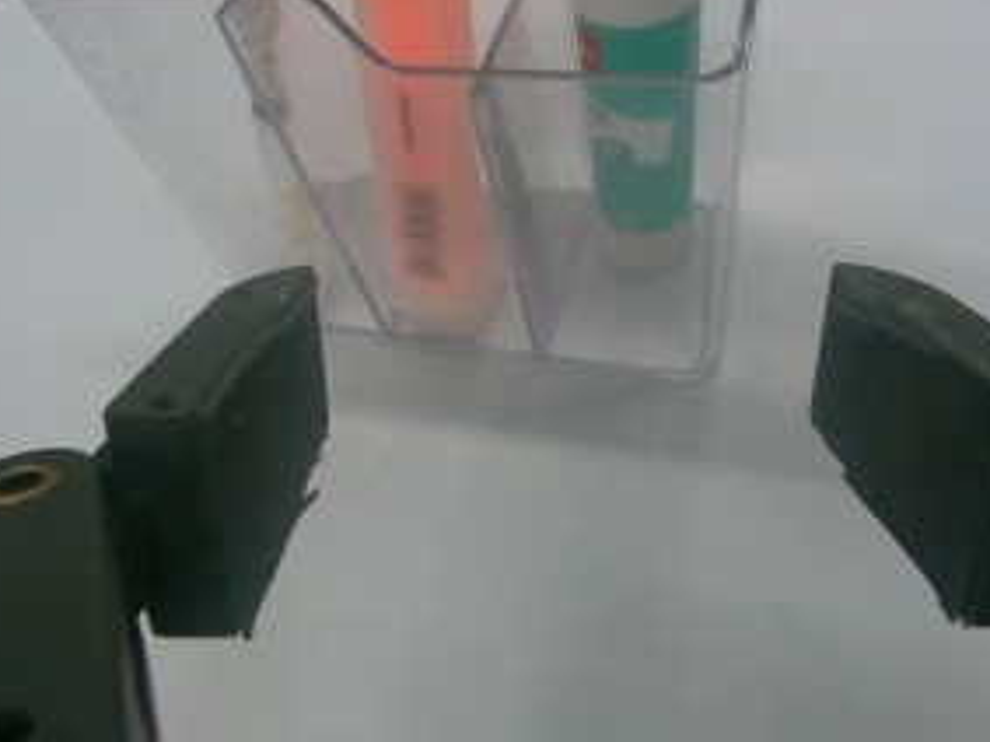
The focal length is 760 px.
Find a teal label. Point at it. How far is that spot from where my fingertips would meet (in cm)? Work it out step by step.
Where the fingertips would meet: pixel (576, 380), depth ≈ 11.2 cm
Teal label: pixel (638, 113), depth ≈ 11.6 cm
Forward = object depth − fingertip depth = 11.6 − 11.2 = 0.4 cm
Right of the fingertips ≈ 1.0 cm
Down from the fingertips ≈ -4.1 cm
Total distance = √(forward² + right² + down²) = √(0.4² + 1.0² + (-4.1)²) = 4.2 cm
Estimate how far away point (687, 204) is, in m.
0.132
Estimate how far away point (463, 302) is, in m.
0.178
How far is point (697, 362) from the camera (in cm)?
17.9
